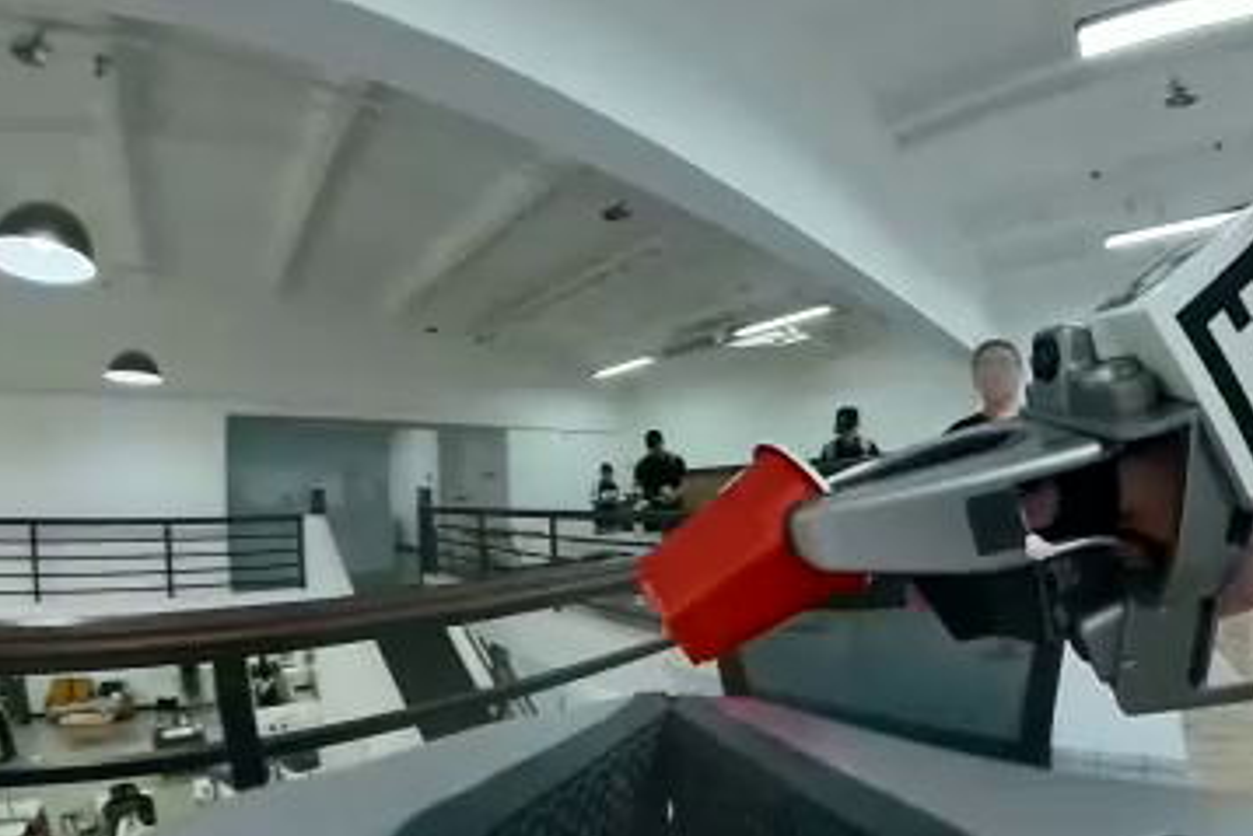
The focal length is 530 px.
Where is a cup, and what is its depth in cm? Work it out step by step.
Pixel: (733, 561)
Opposite edges: (714, 502), (776, 624)
Apparent size = √((776 - 714)² + (624 - 502)²) = 137 px
True size ≈ 5.4 cm
Distance = focal length × true size / apparent size = 530 × 5.4 / 137 = 20.9 cm
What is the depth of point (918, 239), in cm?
327.4
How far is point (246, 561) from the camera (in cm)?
548.7
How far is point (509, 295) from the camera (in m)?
6.505
